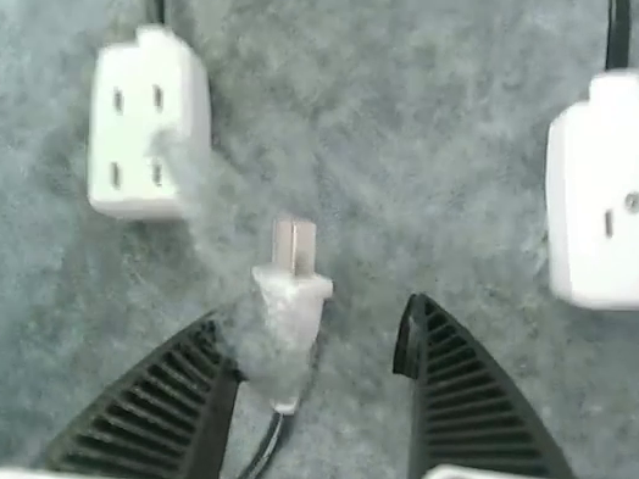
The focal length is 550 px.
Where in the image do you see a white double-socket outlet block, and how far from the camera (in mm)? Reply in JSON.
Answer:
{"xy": [145, 132], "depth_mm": 150}

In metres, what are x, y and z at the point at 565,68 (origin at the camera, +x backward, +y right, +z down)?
(-0.153, 0.068, -0.047)

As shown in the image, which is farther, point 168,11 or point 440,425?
point 168,11

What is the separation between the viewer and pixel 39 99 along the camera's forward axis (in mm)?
180

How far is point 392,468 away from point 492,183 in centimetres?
8.2

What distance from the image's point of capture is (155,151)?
5.88 inches

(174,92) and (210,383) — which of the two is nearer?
(210,383)

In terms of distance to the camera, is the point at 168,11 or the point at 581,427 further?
the point at 168,11

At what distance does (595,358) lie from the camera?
0.471 feet

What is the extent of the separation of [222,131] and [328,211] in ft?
0.138

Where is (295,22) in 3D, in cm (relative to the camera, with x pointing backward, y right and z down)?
(-16.9, -0.7, -6.7)

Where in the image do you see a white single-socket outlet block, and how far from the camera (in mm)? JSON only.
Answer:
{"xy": [620, 205], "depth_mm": 127}

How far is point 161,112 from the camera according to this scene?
0.151 metres

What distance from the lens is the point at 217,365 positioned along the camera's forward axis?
0.110 m

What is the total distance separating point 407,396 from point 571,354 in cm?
4.3

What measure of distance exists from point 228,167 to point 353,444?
87 millimetres

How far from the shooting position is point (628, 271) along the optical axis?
126mm

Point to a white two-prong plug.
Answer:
(292,296)

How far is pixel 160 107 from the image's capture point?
15.2cm

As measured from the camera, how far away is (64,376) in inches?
6.54
